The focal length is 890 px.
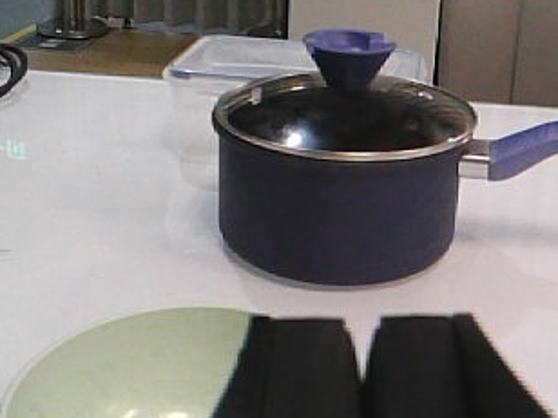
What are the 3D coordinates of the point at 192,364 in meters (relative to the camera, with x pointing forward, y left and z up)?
(0.432, 0.040, -0.073)

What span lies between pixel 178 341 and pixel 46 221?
240 mm

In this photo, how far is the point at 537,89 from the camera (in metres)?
1.58

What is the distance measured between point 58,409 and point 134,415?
46mm

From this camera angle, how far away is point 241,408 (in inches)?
3.80

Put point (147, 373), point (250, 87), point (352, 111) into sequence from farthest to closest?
point (250, 87) → point (352, 111) → point (147, 373)

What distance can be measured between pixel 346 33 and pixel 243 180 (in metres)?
0.13

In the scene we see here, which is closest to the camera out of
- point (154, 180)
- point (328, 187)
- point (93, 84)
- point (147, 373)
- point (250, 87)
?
point (147, 373)

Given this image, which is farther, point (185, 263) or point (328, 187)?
point (185, 263)

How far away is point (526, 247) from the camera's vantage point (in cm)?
61.9

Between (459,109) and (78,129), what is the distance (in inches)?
14.48

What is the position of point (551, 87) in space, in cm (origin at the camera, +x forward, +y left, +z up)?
(157.5, -49.3, 21.9)

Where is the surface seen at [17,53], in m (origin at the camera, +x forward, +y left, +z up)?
(0.950, 0.273, 0.164)

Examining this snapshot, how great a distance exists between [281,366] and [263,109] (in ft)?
1.57

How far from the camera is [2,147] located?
759 millimetres

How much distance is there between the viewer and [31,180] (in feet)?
2.29

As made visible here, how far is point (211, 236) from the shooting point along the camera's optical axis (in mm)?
620

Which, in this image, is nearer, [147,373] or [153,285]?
[147,373]

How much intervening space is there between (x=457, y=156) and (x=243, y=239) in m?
0.15

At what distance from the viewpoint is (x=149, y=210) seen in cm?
65.4

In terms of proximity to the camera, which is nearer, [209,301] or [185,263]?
[209,301]

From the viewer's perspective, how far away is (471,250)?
61.1 cm

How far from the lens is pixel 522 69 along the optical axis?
158.3cm
